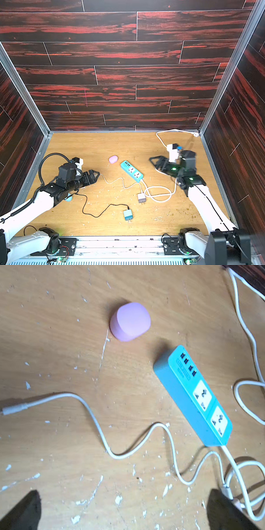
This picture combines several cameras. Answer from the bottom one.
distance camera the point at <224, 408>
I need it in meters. 0.389 meters.
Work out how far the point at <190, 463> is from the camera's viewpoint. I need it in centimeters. 30.3 centimeters.
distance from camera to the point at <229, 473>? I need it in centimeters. 35.0 centimeters.
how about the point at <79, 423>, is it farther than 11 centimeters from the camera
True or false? True.
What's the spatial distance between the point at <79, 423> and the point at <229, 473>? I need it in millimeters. 278 millimeters.
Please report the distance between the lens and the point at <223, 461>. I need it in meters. 0.352 meters.
